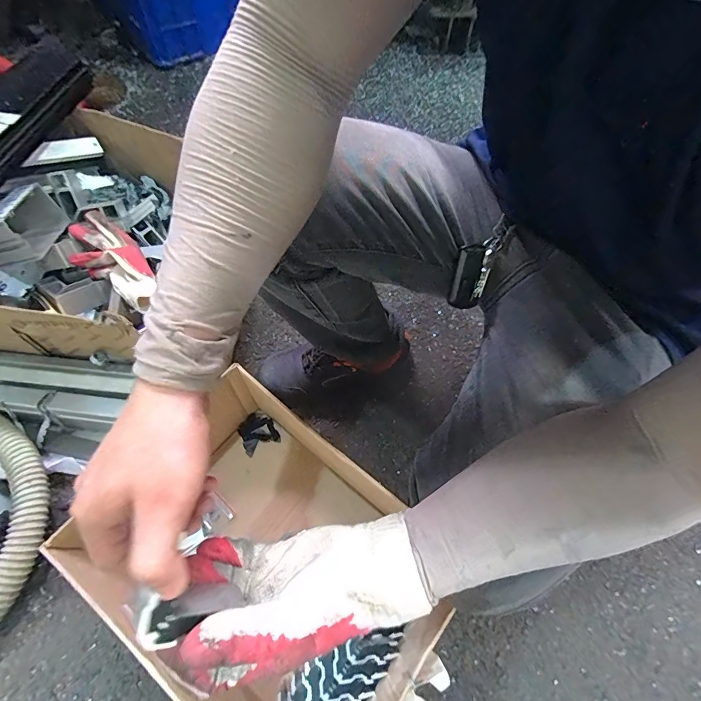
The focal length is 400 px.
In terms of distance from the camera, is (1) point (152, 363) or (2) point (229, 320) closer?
(1) point (152, 363)

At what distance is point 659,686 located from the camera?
1.867ft

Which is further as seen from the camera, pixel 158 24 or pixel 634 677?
pixel 158 24

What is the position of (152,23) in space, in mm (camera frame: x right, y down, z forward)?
(-574, -948, 1157)

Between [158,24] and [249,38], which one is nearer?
[249,38]

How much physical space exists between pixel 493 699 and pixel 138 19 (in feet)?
5.839

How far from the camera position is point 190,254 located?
0.812ft

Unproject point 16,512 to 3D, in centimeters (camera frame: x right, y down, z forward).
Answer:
(-49.6, 24.1, 59.3)

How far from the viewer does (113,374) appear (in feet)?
2.036

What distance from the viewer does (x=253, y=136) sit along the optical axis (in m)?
0.246

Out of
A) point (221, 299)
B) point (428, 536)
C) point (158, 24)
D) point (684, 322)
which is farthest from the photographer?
point (158, 24)

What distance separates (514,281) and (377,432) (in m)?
0.398

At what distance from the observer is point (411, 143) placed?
40.7 cm

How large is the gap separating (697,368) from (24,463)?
0.844 meters

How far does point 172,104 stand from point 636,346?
1.362 meters

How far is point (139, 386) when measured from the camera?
0.246 m

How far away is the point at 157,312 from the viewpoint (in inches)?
9.65

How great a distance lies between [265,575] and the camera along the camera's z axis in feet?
0.983

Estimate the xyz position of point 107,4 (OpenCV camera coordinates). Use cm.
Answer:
(-70.3, -100.2, 115.4)

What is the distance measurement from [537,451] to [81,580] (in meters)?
0.477

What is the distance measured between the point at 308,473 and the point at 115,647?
1.163 ft

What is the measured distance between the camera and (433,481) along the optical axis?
37.8cm

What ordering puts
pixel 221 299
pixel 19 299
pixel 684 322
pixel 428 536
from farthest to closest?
pixel 19 299 > pixel 684 322 > pixel 428 536 > pixel 221 299
